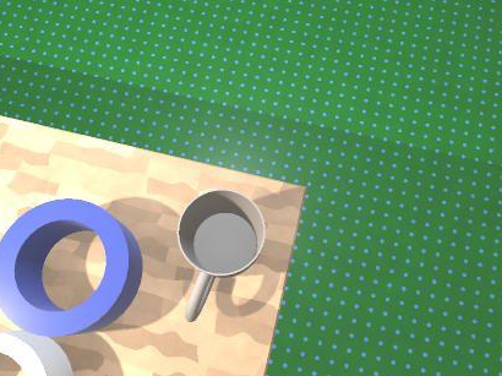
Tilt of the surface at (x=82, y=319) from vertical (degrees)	89
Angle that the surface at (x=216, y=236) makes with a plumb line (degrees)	90
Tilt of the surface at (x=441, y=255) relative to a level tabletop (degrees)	0
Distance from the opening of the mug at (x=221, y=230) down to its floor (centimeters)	5.9
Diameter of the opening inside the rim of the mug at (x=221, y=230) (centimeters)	6.8
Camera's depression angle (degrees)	73
